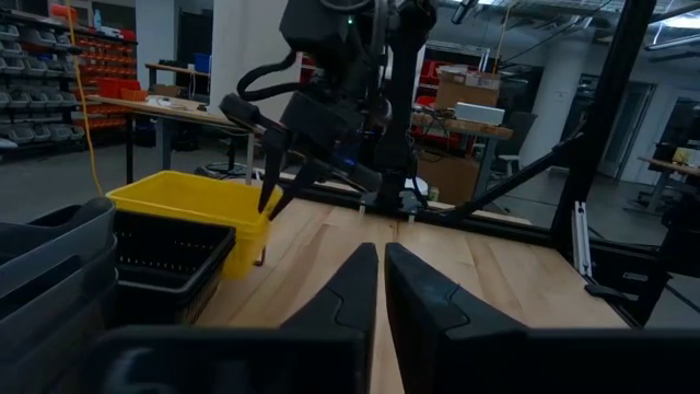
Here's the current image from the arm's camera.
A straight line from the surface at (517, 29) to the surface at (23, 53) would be 5.41 m long.
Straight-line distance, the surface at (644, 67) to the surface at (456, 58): 2.44 m.
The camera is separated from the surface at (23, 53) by 3.32 m.
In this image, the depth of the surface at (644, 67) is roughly 4.52 m.
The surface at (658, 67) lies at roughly 4.48 m from the camera.
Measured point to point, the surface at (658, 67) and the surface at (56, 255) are 6.16 m apart.
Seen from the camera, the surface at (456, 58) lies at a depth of 4.53 m.
